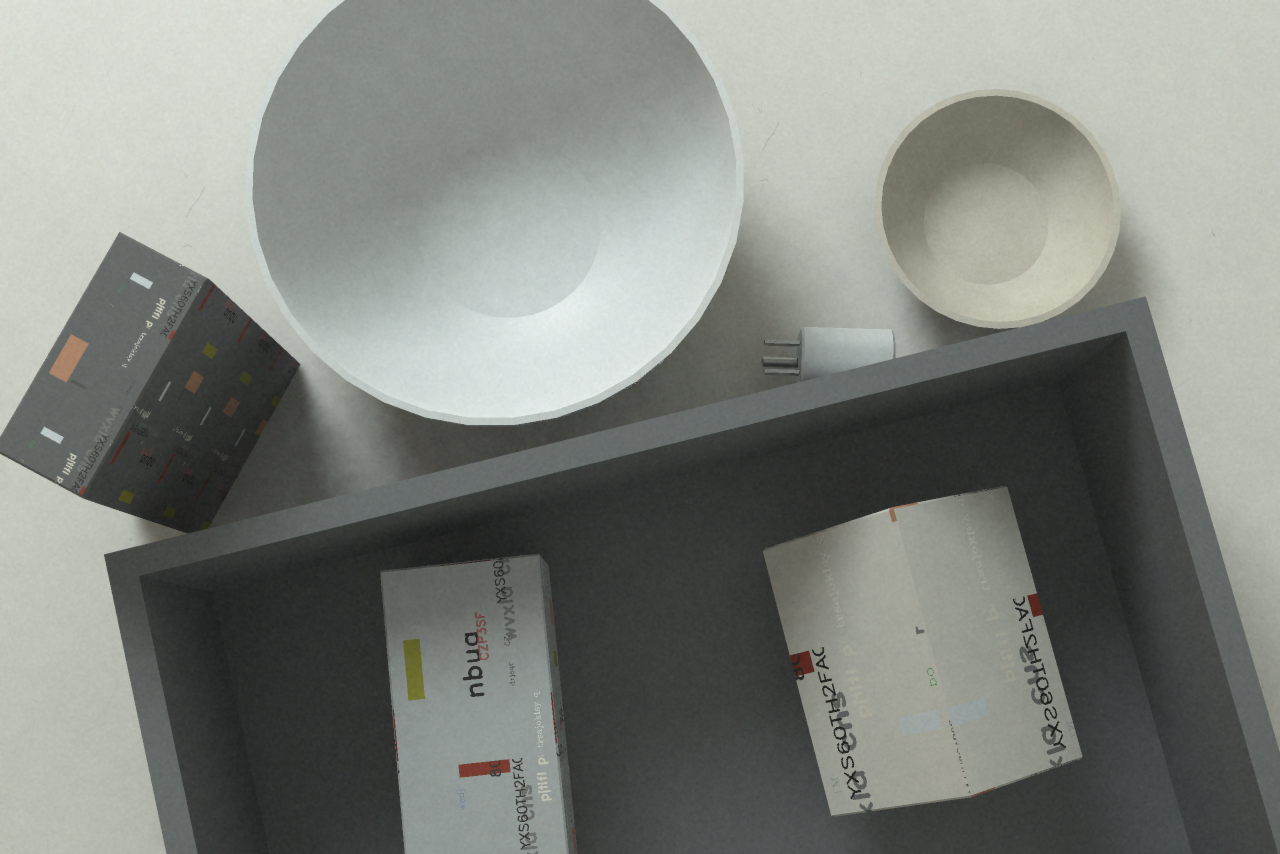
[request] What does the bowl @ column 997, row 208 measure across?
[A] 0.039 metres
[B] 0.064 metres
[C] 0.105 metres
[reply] C
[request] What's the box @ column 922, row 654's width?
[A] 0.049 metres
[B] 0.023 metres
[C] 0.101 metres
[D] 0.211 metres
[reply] C
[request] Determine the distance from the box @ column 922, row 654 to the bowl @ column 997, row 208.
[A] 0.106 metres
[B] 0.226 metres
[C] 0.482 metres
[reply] B
